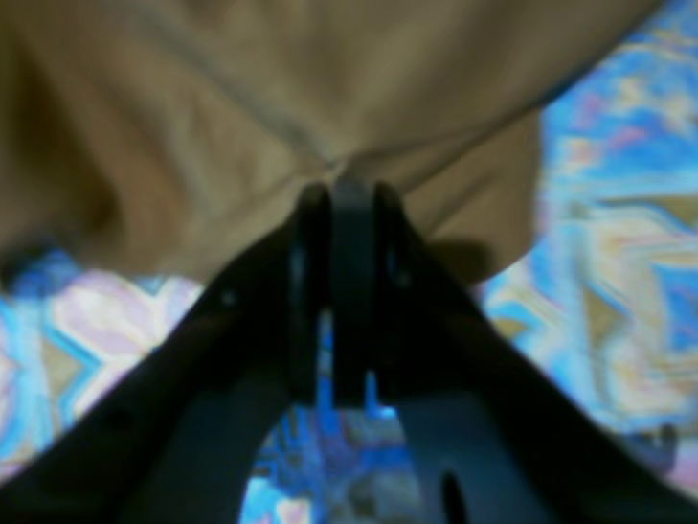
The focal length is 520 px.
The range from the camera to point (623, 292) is 176 mm.
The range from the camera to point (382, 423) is 176 mm.
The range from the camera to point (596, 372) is 176 mm.
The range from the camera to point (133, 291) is 174 mm.
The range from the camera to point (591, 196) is 176 mm.
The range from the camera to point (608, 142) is 177 mm.
